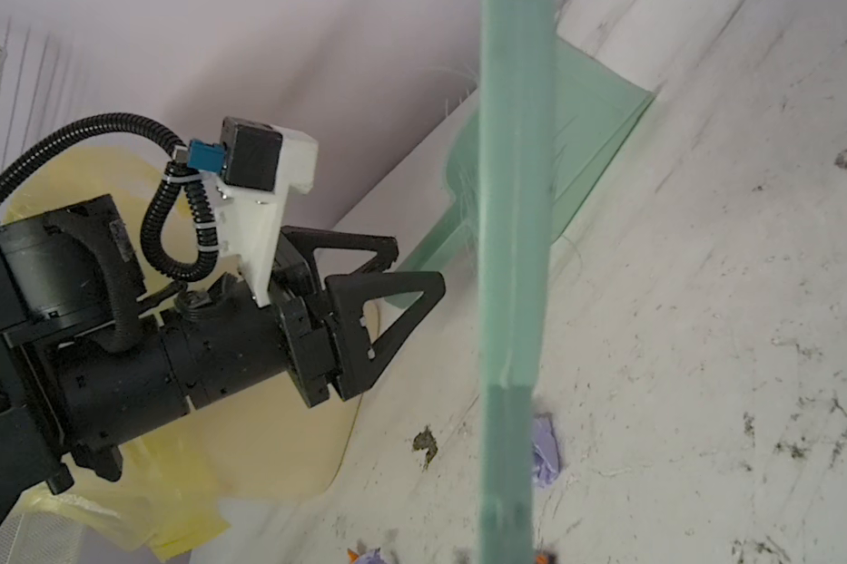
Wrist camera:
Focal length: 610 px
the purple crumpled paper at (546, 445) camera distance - 0.323 m
